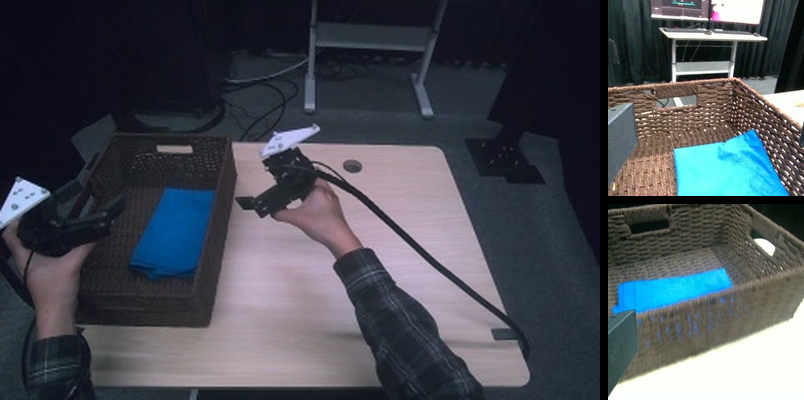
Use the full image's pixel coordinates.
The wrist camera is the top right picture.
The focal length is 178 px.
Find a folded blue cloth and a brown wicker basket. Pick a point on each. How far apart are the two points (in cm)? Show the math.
Folded blue cloth: pixel (728, 169), depth ≈ 28.4 cm
Brown wicker basket: pixel (774, 118), depth ≈ 27.8 cm
Difference in the image plane ≈ 10.9 cm
Depth difference = 28.4 - 27.8 = 0.6 cm
Straight-line distance = sqrt(difference in the image plane^2 + depth difference^2) = sqrt(10.9^2 + 0.6^2) = 10.9 cm
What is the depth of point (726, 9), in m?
1.947
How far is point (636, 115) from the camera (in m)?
0.327
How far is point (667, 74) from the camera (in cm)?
236.4
